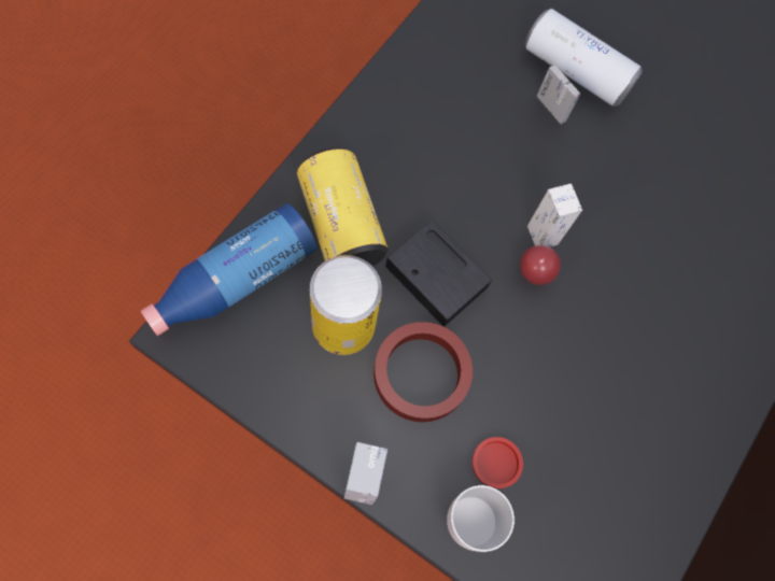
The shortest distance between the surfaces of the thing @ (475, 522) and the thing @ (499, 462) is 0.5 inches.
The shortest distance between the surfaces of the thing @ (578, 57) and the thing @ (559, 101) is 1.1 inches.
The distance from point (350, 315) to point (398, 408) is 5.1 inches.
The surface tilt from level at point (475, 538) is 0 deg.
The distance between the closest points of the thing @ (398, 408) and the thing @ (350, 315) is 0.5 inches.
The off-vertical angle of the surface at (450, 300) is 90 deg.
